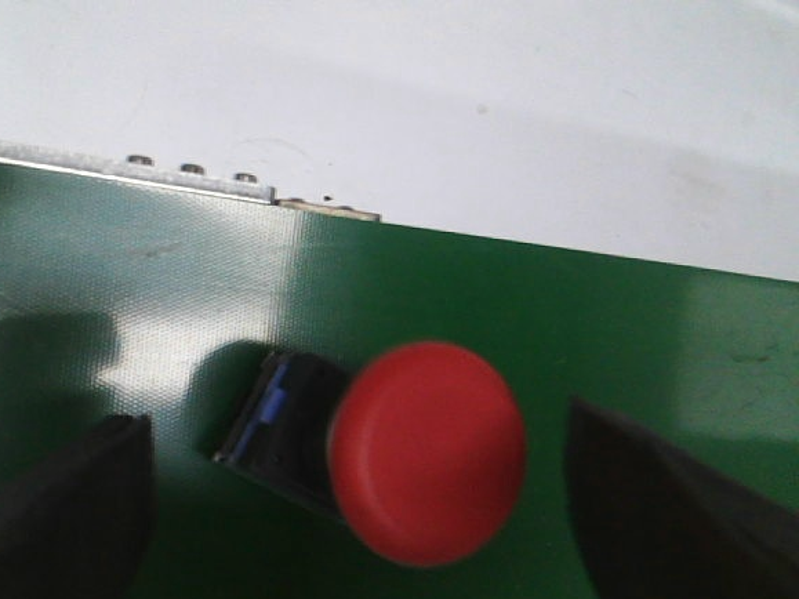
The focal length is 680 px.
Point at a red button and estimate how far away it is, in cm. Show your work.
Pixel: (427, 434)
Opposite edges: (427, 342), (427, 565)
Size in the image = 565 - 342 = 223 px
True size ~ 3.8 cm
Distance from the camera = focal length * true size / size in the image = 680 * 3.8 / 223 = 11.6 cm
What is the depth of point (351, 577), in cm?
18.7
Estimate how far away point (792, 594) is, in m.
0.066
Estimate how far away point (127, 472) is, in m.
0.099
